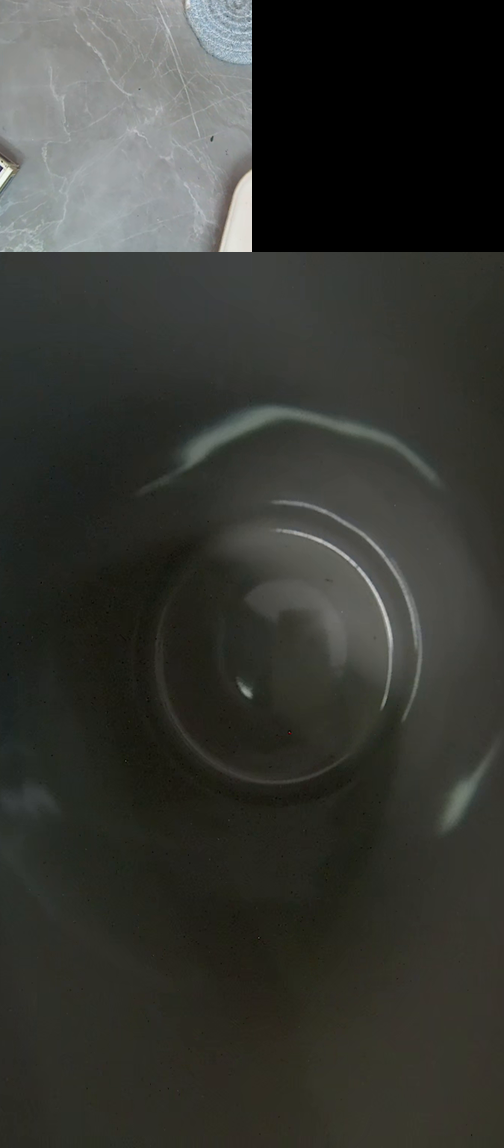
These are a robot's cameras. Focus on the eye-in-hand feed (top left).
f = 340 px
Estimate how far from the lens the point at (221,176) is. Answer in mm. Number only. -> 274
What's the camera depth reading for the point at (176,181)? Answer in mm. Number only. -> 277
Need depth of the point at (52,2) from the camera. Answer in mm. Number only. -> 314
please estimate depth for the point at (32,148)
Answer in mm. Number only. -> 292
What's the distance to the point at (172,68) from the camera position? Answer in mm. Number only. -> 292
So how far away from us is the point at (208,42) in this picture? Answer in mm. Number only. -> 288
